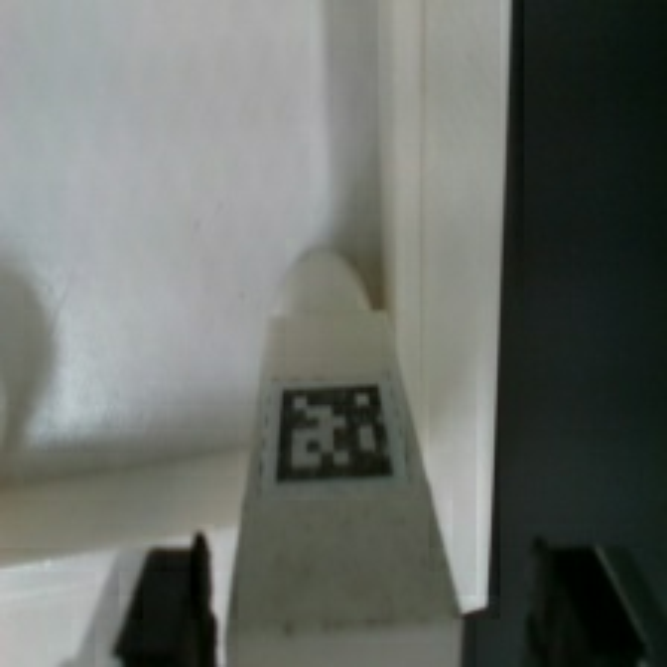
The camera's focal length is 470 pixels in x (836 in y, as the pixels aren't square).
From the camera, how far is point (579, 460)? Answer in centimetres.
Approx. 16.7 centimetres.
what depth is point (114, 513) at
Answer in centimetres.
Approx. 13.7 centimetres.
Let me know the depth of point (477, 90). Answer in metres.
Approx. 0.111 metres.
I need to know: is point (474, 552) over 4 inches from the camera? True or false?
True.
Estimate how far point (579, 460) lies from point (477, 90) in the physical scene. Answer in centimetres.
Approx. 9.6 centimetres.
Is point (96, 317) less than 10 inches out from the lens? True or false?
True.
